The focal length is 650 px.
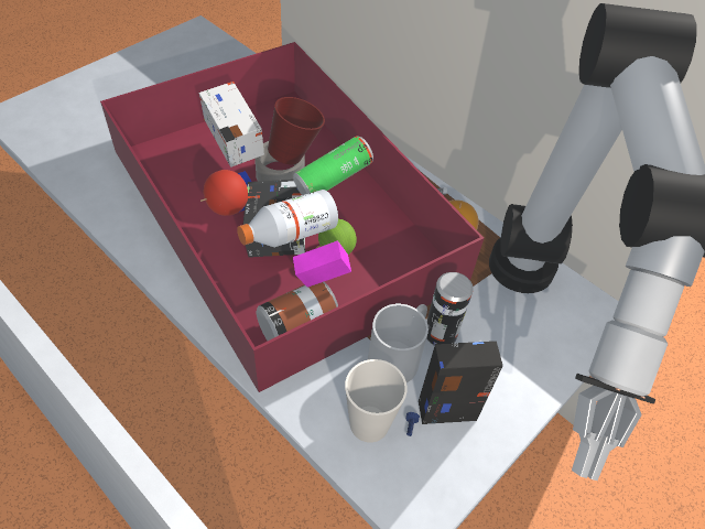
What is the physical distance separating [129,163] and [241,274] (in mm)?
301

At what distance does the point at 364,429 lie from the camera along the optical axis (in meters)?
0.884

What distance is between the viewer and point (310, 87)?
1.334 m

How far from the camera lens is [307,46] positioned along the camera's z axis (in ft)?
5.834

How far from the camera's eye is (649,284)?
0.658 m

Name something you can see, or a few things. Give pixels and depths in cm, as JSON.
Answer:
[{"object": "bottle", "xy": [291, 219], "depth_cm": 99.0}, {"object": "mug", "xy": [400, 334], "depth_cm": 101.2}, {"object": "box", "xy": [458, 381], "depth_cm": 85.4}, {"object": "cup", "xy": [290, 136], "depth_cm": 112.4}]

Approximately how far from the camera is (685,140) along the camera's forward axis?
66.3 cm

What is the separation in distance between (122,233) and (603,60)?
81.8cm

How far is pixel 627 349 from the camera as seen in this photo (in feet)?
2.152

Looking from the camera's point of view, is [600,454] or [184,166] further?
[184,166]

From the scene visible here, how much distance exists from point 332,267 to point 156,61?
2.565ft

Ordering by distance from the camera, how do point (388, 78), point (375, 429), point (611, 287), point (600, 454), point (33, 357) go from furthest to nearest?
point (388, 78)
point (611, 287)
point (375, 429)
point (600, 454)
point (33, 357)

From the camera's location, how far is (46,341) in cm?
59.1

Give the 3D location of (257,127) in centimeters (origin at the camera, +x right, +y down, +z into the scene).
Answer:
(-16.8, -24.1, 114.5)

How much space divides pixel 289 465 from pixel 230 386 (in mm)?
290

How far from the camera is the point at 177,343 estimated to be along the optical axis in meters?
1.941

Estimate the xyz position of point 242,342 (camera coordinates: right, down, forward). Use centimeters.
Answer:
(-15.4, 10.9, 91.4)

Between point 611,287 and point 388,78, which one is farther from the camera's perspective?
point 388,78
